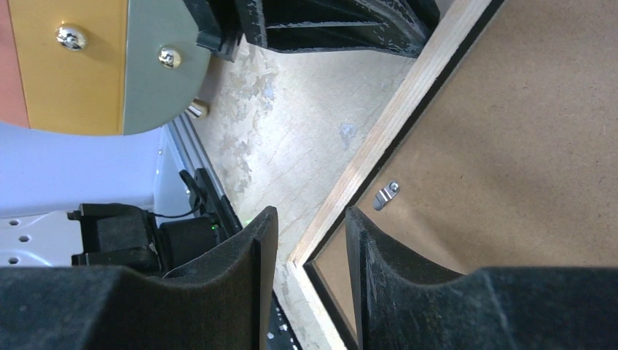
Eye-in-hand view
Prompt: Based on this photo, what's the distance between point (265,95) and the board at (510,146)?
Response: Between point (265,95) and the board at (510,146), the distance is 216 mm.

Prompt: Based on this photo, what's the distance between point (135,96) and point (127,119)?
Response: Between point (135,96) and point (127,119), the distance is 32 mm.

Prompt: Based on this photo, what's the distance between point (335,254) and point (555,102)?
Response: Between point (335,254) and point (555,102), the distance is 149 mm.

Prompt: Based on this photo, what's the distance between point (174,323) and point (595,127)?
Response: Between point (174,323) and point (595,127), the distance is 136 mm.

Prompt: At what distance from the camera does the board at (510,146) appear?
Response: From the lens, the board at (510,146) is about 126 mm away.

Prompt: Which one is more distant from the lens: point (335,254) or point (265,95)?
Response: Of point (335,254) and point (265,95), the one farther from the camera is point (265,95).

Prompt: From where the camera sits, does point (174,323) lie nearer than point (595,127)?
Response: yes

